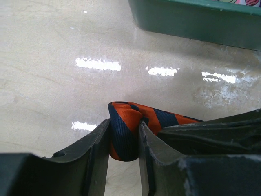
Robot, how far are your fingertips from the small roll at [126, 122] (cm)?
About 2.4 centimeters.
